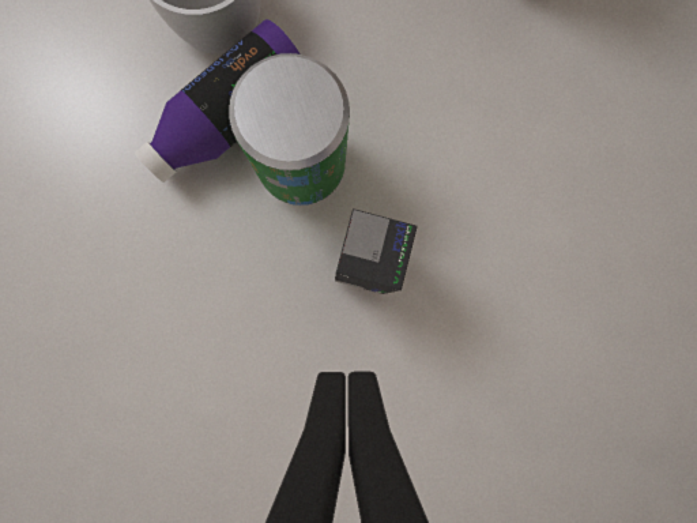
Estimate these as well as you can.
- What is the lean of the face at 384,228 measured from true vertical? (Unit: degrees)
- Around 90 deg
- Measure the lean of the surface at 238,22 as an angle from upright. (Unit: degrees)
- Around 5 deg
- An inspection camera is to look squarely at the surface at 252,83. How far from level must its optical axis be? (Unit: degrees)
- Around 89 deg
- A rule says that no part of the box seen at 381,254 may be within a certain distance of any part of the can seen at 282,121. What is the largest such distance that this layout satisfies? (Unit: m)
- Around 0.034 meters
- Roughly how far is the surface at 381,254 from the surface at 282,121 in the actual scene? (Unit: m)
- Around 0.100 meters
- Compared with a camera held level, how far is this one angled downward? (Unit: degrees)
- Around 84 deg
